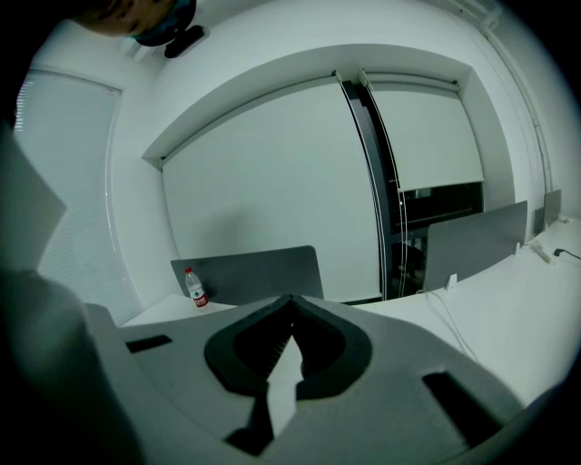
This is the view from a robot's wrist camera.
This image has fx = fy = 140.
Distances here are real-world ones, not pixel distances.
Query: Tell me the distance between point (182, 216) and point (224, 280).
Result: approx. 57 cm
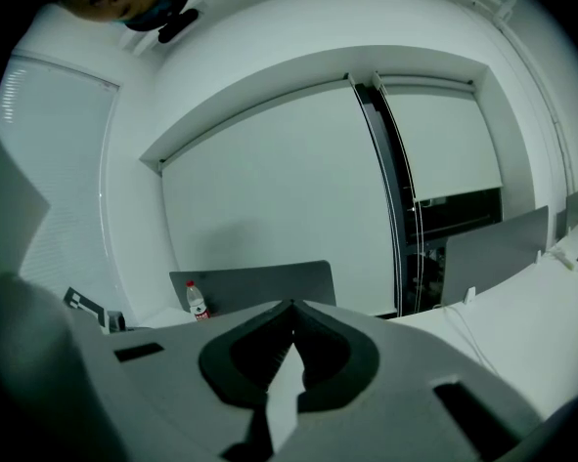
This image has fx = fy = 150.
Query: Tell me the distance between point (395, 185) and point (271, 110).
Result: approx. 65 cm
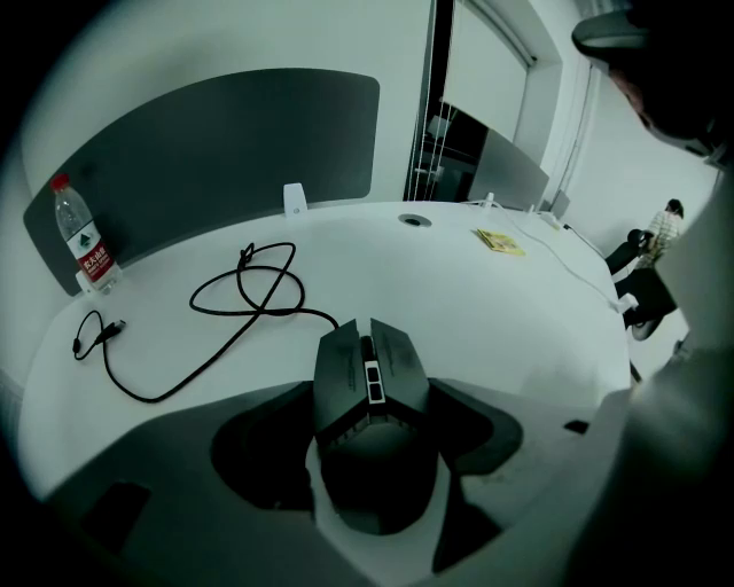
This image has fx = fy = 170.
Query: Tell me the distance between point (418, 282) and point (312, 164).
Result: approx. 27 cm
